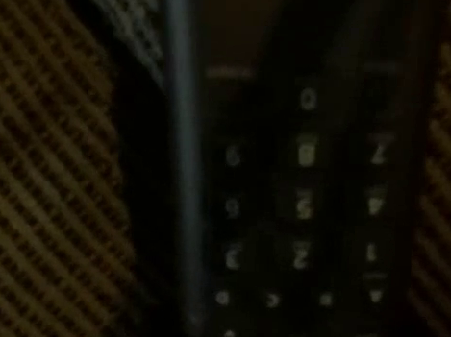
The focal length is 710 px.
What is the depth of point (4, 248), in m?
0.160
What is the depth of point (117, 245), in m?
0.160
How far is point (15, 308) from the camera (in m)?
0.162
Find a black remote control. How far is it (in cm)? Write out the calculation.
Location: (300, 30)
Endpoints: (174, 160), (422, 150)
Size in the image = sqrt((422 - 174)^2 + (160 - 150)^2) = 248 px
Physical size: about 4.4 cm
Distance = focal length * physical size / size in the image = 710 * 4.4 / 248 = 12.6 cm
